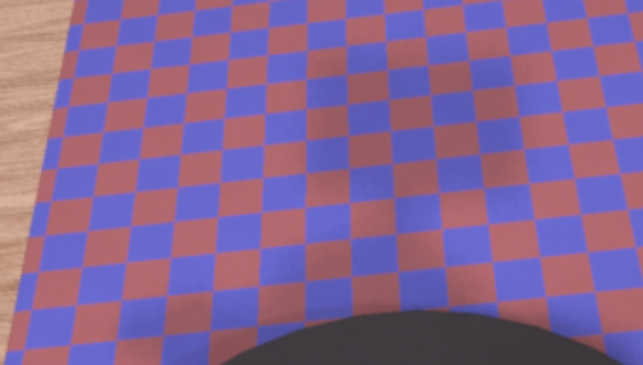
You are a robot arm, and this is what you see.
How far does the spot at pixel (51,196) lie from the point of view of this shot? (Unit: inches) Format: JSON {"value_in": 21.4}
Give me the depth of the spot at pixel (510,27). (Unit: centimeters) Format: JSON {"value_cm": 56.4}
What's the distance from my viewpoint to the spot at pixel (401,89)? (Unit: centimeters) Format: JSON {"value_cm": 54.9}
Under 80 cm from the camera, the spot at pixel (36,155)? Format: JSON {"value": false}
